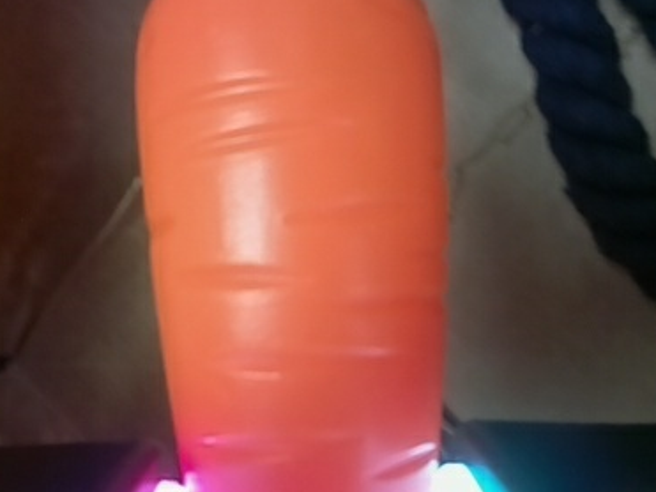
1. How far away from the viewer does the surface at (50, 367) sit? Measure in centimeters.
16.8 cm
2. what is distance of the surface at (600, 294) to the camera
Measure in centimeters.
13.0 cm
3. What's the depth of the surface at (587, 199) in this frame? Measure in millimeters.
125 mm
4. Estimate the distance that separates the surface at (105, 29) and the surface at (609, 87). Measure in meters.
0.116 m
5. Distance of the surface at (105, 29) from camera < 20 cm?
yes
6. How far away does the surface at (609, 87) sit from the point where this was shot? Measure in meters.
0.115 m
